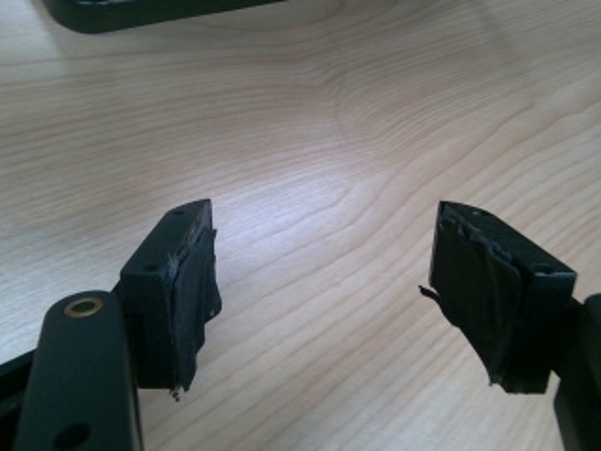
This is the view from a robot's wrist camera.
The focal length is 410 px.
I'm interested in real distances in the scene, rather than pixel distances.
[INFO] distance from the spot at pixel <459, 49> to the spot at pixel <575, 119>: 9.1cm
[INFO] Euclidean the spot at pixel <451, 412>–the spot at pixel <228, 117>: 13.5cm
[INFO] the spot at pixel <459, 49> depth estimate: 24.0cm
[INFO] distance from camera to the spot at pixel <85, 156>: 12.8cm
